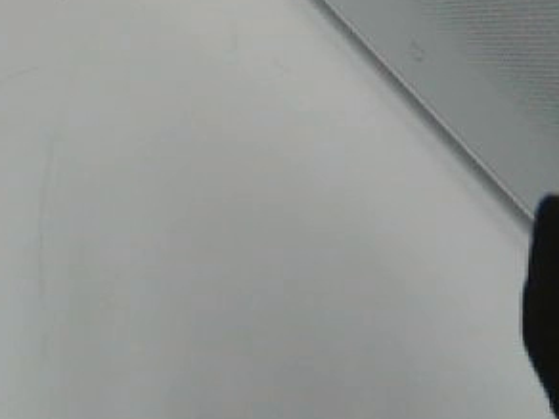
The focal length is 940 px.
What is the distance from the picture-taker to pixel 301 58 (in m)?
0.473

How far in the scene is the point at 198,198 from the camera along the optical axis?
1.403ft

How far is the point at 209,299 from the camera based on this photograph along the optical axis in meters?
0.403

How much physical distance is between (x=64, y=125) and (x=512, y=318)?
0.213 metres

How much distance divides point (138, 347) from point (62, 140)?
108 mm

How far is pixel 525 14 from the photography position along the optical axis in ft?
1.185

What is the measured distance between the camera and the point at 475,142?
436 millimetres

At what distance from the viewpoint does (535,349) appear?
0.130 meters

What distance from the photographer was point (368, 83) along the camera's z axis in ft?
1.538

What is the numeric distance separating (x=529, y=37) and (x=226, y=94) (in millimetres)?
151

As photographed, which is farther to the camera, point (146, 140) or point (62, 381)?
point (146, 140)

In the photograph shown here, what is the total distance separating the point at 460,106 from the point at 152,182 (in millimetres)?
142

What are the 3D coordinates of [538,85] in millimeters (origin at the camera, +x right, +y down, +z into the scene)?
(98, -48, 375)

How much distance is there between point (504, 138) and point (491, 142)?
10mm

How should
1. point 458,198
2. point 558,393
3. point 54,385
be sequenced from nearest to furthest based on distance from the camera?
point 558,393 < point 54,385 < point 458,198

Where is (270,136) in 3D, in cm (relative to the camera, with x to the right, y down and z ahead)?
(-0.4, -3.4, 44.8)

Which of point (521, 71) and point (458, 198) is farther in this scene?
point (458, 198)

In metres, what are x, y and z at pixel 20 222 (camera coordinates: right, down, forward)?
(-0.114, 0.007, 0.413)

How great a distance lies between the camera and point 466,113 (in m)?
0.431

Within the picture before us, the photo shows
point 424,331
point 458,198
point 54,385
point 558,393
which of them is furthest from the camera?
point 458,198

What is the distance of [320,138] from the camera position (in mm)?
449

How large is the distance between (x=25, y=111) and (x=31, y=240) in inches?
2.76

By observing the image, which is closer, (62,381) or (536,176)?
(62,381)
